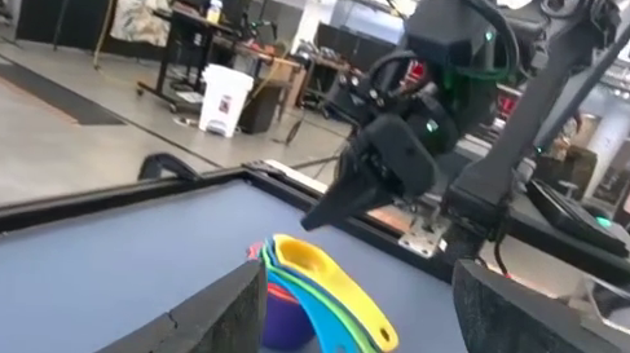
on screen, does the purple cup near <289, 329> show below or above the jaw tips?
below
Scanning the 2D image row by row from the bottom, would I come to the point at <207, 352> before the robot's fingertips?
yes
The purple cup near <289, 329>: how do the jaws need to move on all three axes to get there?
38mm to the left / 153mm down / 184mm forward
